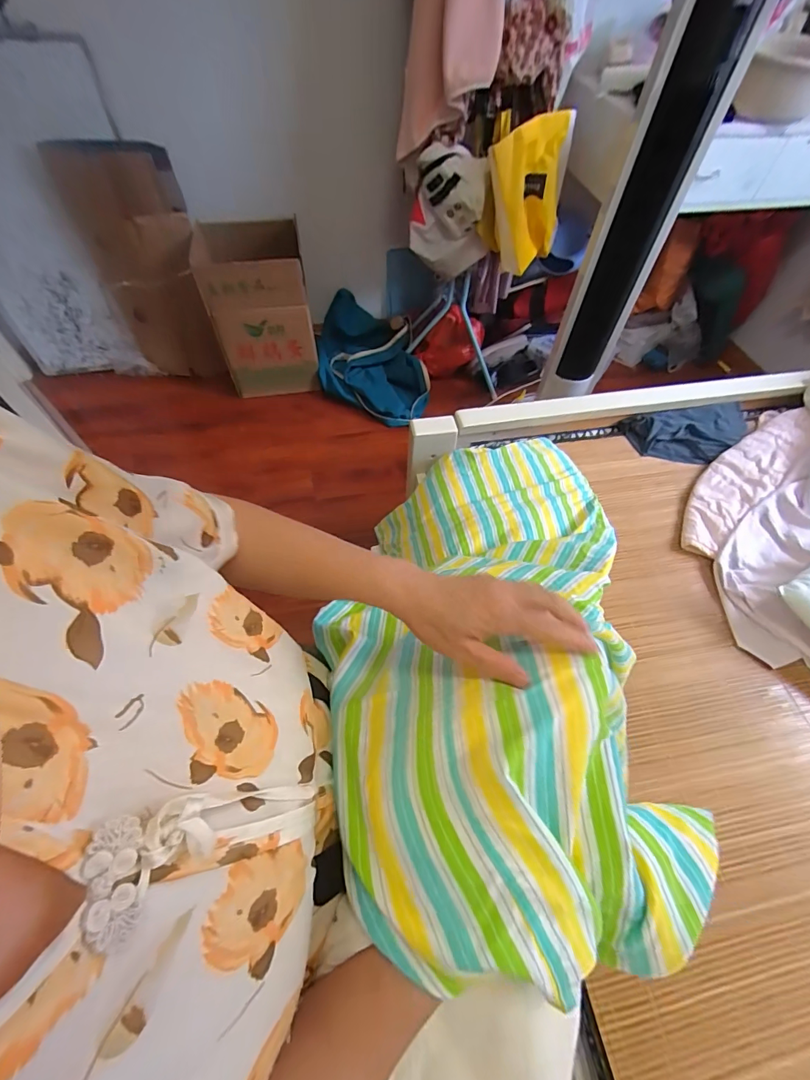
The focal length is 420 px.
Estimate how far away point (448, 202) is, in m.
1.18
